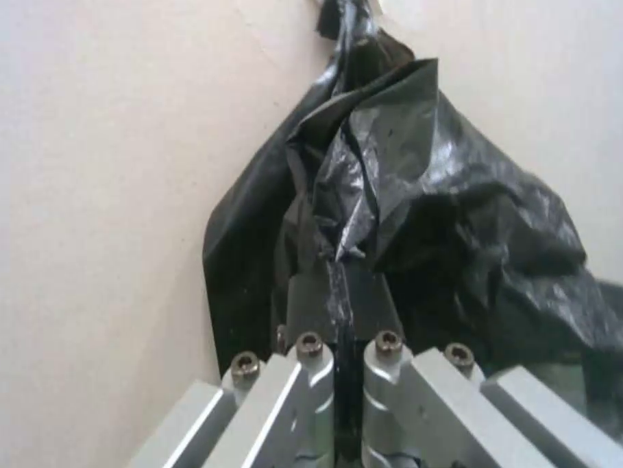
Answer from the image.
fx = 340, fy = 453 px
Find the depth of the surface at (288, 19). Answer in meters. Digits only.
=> 0.268
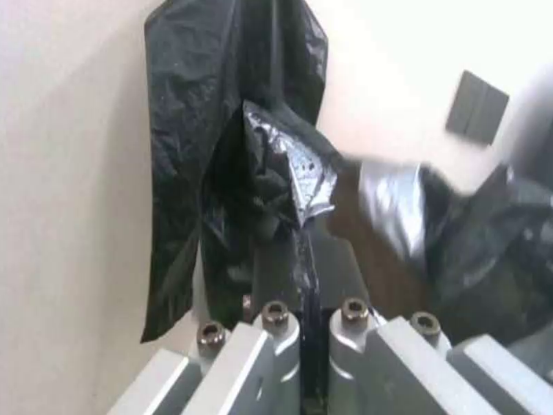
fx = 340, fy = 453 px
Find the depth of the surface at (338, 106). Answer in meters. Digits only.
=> 0.382
